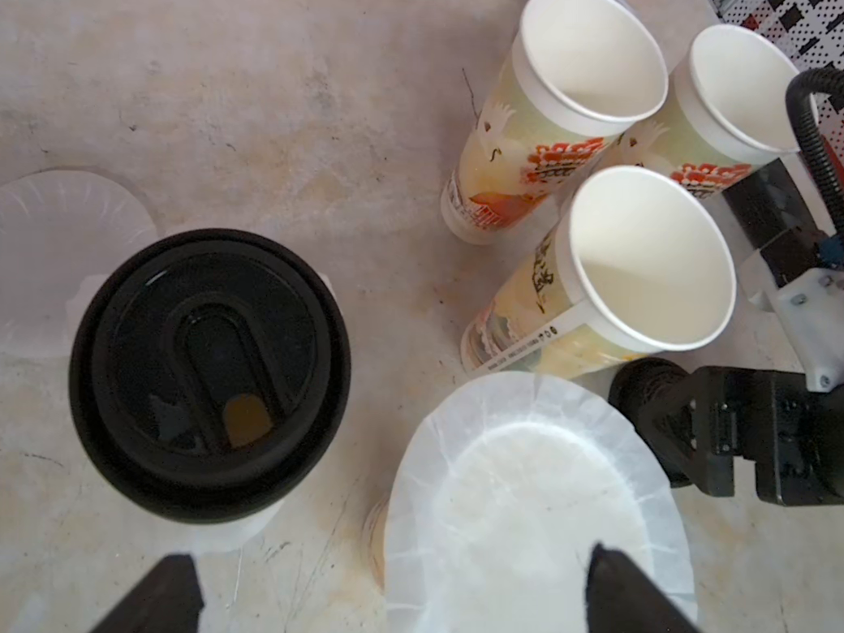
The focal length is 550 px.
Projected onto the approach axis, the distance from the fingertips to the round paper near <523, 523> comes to 7.1cm.
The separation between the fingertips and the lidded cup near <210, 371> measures 9.5cm.
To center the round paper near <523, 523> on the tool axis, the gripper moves 4.6cm right and 7.2cm down.
